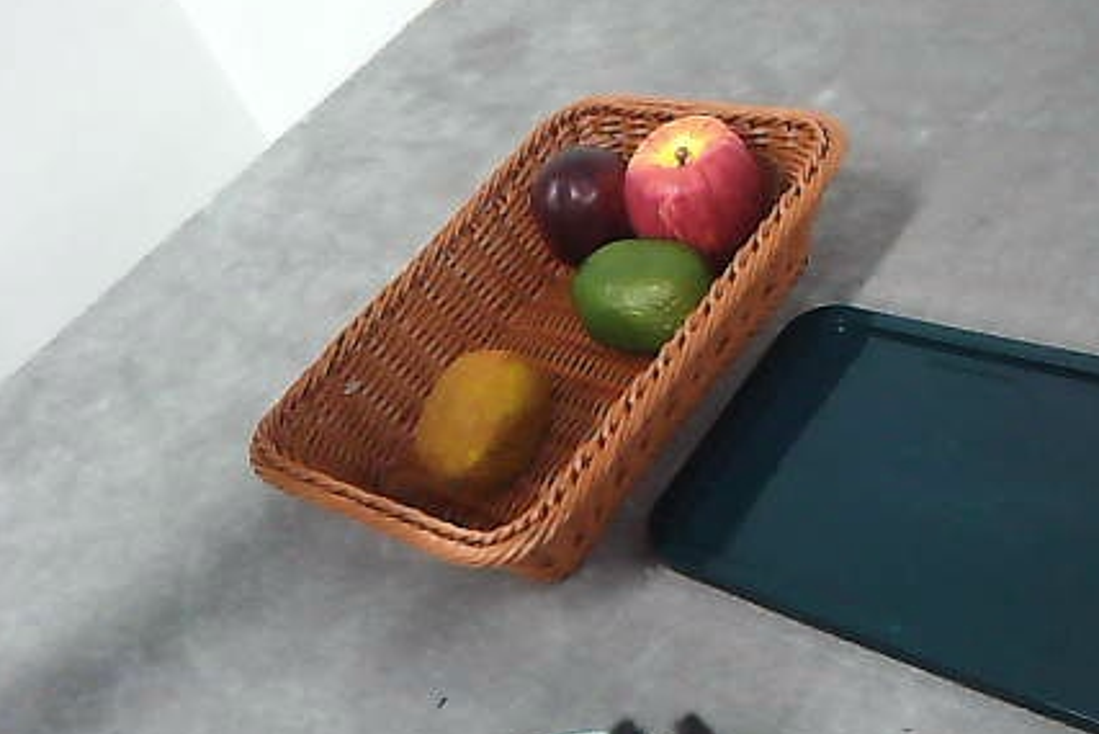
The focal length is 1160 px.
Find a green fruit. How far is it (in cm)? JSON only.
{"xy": [642, 292], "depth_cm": 53.9}
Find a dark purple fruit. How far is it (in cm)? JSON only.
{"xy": [580, 194], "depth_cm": 59.4}
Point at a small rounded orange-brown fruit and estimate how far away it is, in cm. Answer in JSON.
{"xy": [485, 415], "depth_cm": 52.6}
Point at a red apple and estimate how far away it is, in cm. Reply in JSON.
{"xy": [693, 184], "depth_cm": 55.1}
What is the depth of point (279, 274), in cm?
76.4
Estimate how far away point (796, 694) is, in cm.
44.4
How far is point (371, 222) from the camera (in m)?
0.771
